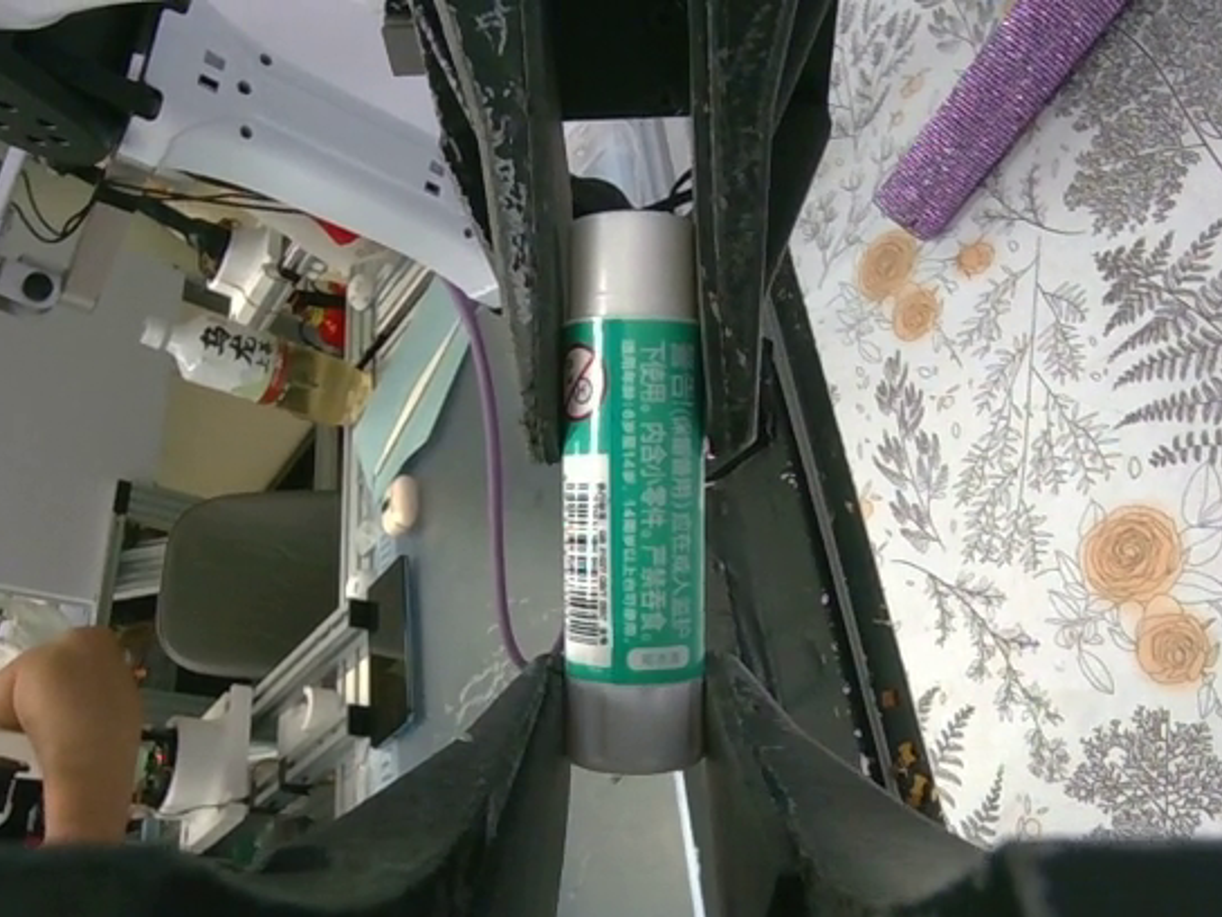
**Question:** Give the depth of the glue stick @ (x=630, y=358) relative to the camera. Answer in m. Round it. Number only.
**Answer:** 0.12

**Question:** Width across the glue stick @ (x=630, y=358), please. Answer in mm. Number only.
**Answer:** 18

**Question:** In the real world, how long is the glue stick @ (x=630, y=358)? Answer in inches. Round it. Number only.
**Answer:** 3

